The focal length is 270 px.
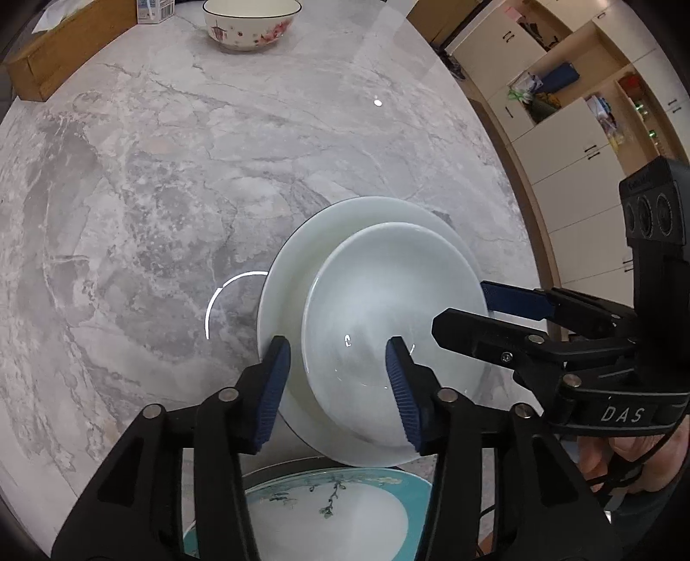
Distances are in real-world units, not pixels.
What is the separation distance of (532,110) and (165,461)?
295.5 centimetres

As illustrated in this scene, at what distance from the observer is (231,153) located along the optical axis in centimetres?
20.5

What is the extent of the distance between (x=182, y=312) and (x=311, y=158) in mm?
173

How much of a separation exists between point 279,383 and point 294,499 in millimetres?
125

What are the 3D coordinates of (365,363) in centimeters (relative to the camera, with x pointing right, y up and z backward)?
(1.6, -4.9, -14.8)

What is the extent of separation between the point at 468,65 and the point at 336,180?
3265mm

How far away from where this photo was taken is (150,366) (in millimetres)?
149

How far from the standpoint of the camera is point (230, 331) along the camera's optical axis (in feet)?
0.584

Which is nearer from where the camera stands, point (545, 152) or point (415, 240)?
point (415, 240)

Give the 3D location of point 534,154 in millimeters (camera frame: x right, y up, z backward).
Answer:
(1823, 1137, -1785)

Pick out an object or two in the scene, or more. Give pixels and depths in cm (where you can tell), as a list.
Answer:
- larger white plate (298,276): 13.3 cm
- veined marble table (172,172): 18.3 cm
- floral bowl (252,21)
- teal-rimmed plate (357,483): 16.0 cm

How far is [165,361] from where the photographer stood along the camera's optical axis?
0.508 feet

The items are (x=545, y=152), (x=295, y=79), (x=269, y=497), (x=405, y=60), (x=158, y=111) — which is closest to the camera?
(x=269, y=497)

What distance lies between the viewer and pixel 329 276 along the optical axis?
131mm

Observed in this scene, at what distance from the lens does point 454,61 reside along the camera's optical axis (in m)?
2.134

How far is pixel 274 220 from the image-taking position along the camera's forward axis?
206mm

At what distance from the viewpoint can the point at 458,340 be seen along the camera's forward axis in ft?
0.410

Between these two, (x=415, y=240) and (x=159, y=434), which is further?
(x=415, y=240)
